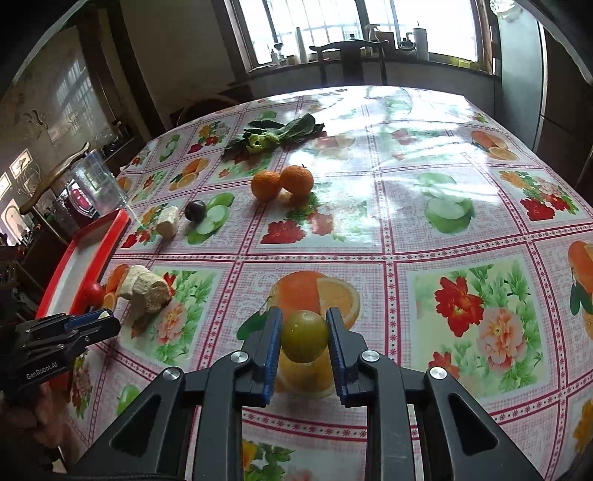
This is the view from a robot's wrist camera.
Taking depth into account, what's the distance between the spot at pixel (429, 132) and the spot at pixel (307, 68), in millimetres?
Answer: 1337 millimetres
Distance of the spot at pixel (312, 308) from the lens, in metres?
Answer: 0.154 metres
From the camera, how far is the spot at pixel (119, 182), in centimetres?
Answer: 41.6 centimetres
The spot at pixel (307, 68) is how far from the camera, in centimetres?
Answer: 111.0 centimetres
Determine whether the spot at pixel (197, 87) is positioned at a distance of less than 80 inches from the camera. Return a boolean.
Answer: true
